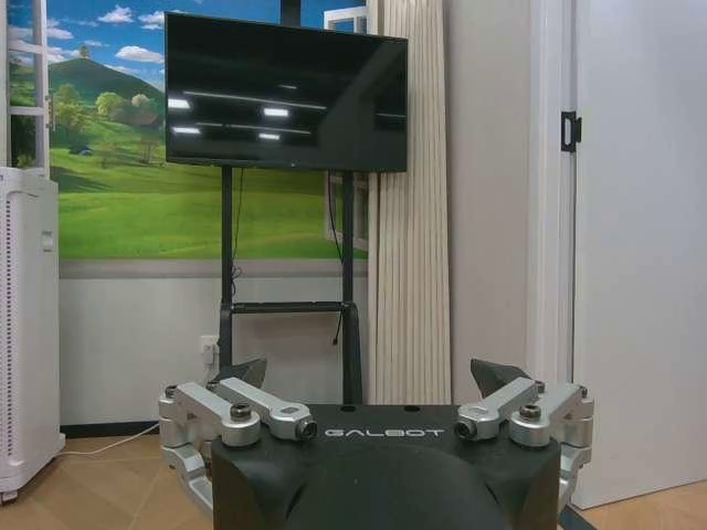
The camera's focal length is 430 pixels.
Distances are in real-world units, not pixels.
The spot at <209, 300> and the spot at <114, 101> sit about 0.94 metres from each other.
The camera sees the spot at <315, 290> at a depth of 2.00 metres.
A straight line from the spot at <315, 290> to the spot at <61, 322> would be 1.08 metres long.
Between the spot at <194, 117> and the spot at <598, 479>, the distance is 1.89 metres.
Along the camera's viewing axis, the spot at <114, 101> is 1.81 metres out.
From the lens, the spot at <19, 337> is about 1.33 metres away.
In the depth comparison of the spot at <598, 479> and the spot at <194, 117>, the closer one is the spot at <598, 479>.
